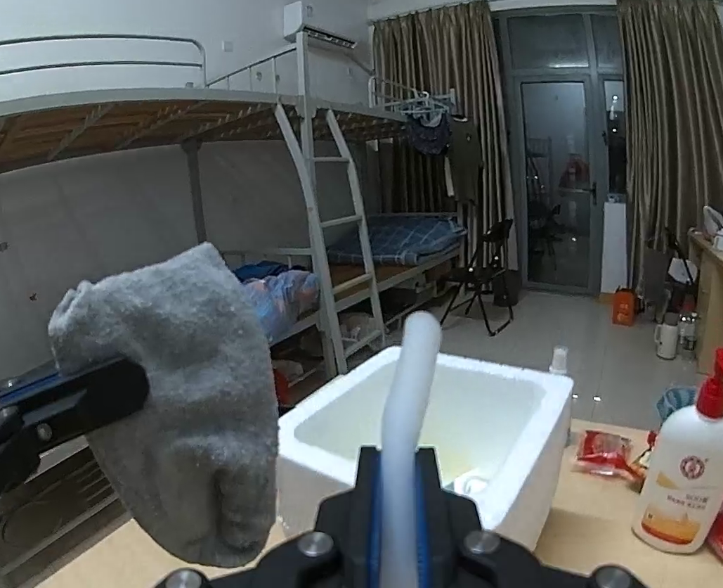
Q1. what's the gap in depth from the white strip at pixel 406,432 to the point at 36,239
A1. About 1.62 m.

Q2. Depth of the foam box at pixel 528,468 from the viewer?
A2. About 0.21 m.

Q3. Is the separation between the point at 493,68 and the camera under 4 m?
A3. Yes.

Q4. I'm trying to figure out if the point at 610,182 or the point at 681,221 is closer to the camera. Which?
A4. The point at 681,221.

Q5. What's the distance between the foam box at pixel 528,468 and the white strip at pixel 406,432?
A5. About 0.14 m.

Q6. Give the depth of the point at 419,59 relative to the camera.
A6. About 3.66 m.

Q7. What depth does the camera see the point at 557,119 at?
A7. About 3.27 m.

Q8. How far away from the viewer does the point at 563,138 sit?
A8. About 3.28 m.

